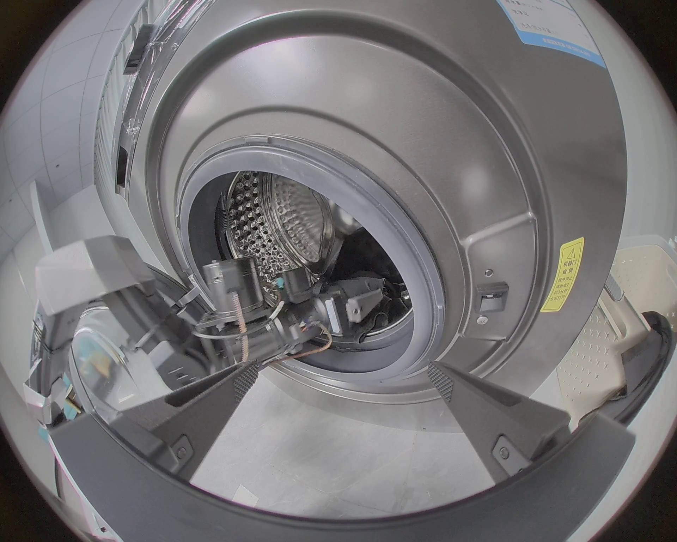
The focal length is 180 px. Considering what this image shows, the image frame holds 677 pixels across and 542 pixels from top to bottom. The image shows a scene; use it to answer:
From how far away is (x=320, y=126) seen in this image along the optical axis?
3.18 inches

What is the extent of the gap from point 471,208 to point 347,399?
368 mm

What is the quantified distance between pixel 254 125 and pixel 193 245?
0.184 metres

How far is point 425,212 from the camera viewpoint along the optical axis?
9.0 cm

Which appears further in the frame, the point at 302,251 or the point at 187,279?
the point at 302,251

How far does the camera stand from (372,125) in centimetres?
7.2

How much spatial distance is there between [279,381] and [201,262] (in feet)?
1.204

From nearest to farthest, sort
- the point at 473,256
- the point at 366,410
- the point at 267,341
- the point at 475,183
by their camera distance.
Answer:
the point at 475,183 → the point at 473,256 → the point at 267,341 → the point at 366,410

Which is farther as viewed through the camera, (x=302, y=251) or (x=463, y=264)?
(x=302, y=251)

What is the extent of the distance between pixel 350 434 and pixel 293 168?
0.609 metres

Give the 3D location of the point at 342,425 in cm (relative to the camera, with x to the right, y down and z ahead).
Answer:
(1.0, 45.4, 43.7)

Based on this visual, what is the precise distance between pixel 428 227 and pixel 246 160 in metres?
0.120

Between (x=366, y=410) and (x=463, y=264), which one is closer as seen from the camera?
(x=463, y=264)

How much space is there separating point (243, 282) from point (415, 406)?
0.995 feet

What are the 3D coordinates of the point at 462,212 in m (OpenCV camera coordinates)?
(0.063, -0.030, 0.081)

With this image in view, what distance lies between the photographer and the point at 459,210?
0.081m

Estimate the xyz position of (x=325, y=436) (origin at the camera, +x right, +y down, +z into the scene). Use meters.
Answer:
(-0.040, 0.487, 0.421)

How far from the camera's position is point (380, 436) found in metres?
0.377

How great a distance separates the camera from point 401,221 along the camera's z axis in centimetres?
9.4

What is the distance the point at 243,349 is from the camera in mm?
181

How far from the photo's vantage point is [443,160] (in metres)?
0.070

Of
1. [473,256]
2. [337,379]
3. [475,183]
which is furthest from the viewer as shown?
[337,379]

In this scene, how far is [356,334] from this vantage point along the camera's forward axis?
294 mm
